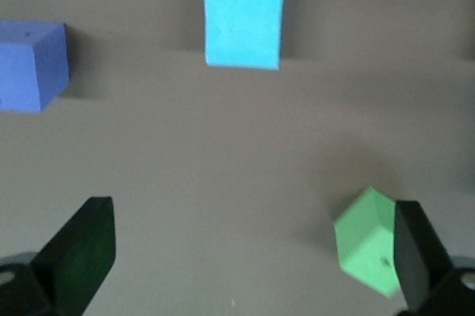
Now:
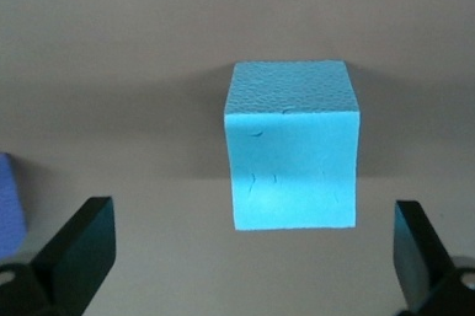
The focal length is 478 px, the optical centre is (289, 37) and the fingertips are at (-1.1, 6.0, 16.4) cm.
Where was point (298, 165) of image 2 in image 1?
[245, 24]
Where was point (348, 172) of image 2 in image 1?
[274, 31]
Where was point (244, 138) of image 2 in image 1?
[215, 4]
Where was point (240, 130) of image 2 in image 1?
out of view
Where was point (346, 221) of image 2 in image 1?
[271, 63]
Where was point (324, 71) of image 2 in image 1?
out of view
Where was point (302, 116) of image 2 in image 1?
out of view
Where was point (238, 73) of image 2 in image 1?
out of view
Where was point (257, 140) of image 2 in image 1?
[222, 6]
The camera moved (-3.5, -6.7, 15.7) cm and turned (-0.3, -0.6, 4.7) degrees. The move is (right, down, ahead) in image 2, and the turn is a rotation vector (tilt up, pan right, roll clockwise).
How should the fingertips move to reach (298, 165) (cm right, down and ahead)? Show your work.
In image 1: (245, 24)
Lens distortion: small
With the camera's turn undone = (245, 24) rotated by (0.3, 0.6, -4.7) degrees = (249, 25)
Shift in y = 25 − 165 = -140 px
Pixels from centre = 25 − 37 = -12 px
Depth = (focal length × move down − pixels from centre × move ahead) ÷ shift = (478 × (-6.7) − (-12) × 15.7) ÷ (-140) = (-3202.6 − (-188.4)) ÷ (-140) = -3014.2 ÷ (-140) = 21.5 cm
Right of the camera = (x − centre x) × depth ÷ focal length = (298 − 289) × 21.5 ÷ 478 = 0.4 cm
Down from the camera = (y − centre y) × depth ÷ focal length = (165 − 37) × 21.5 ÷ 478 = 5.8 cm
From the fingertips = (right, down, depth) − fingertips = (0.4, 5.8, 21.5) − (-1.1, 6.0, 16.4) = (1.5, -0.2, 5.1) cm
Between the fingers? no
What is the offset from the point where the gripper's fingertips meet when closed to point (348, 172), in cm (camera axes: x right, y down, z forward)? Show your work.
In image 1: (274, 31)
Lens distortion: small
With the camera's turn undone = (274, 31) rotated by (0.3, 0.6, -4.7) degrees = (278, 30)
Shift in y = 30 − 172 = -142 px
Pixels from centre = 30 − 37 = -7 px
Depth = (focal length × move down − pixels from centre × move ahead) ÷ shift = (478 × (-6.7) − (-7) × 15.7) ÷ (-142) = (-3202.6 − (-109.9)) ÷ (-142) = -3092.7 ÷ (-142) = 21.8 cm
Right of the camera = (x − centre x) × depth ÷ focal length = (348 − 289) × 21.8 ÷ 478 = 2.7 cm
Down from the camera = (y − centre y) × depth ÷ focal length = (172 − 37) × 21.8 ÷ 478 = 6.2 cm
From the fingertips = (right, down, depth) − fingertips = (2.7, 6.2, 21.8) − (-1.1, 6.0, 16.4) = (3.8, 0.2, 5.4) cm
Between the fingers? no
